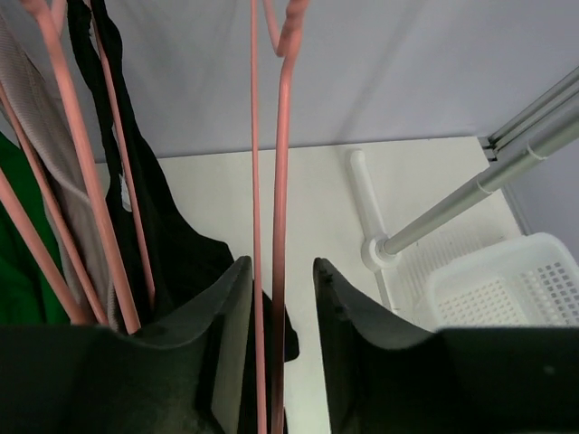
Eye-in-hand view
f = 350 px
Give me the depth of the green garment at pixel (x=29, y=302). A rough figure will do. About 31 centimeters.
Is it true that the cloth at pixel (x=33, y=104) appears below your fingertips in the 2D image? No.
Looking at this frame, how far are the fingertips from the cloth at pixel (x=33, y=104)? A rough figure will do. About 19 centimeters from the cloth at pixel (x=33, y=104).
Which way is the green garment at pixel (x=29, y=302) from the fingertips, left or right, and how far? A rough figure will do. From here, 23 centimeters to the left.
